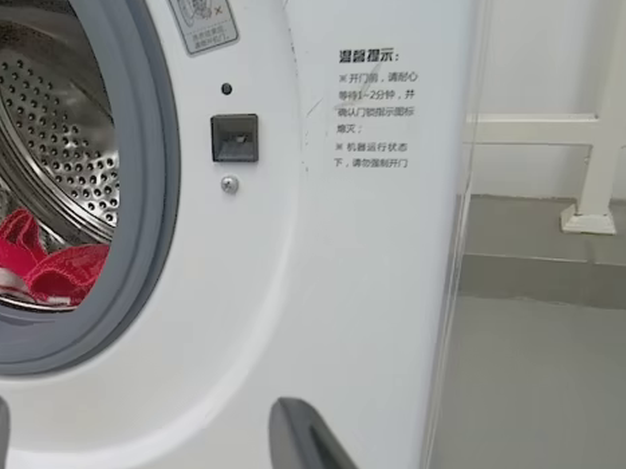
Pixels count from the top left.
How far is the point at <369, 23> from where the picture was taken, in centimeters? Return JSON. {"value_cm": 28.7}
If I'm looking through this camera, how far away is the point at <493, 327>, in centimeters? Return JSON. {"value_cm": 114.5}
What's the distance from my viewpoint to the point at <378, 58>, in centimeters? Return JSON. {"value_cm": 29.1}
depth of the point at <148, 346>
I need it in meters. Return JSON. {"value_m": 0.396}
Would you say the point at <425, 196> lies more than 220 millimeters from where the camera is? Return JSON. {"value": true}
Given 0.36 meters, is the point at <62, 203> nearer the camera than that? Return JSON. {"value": false}
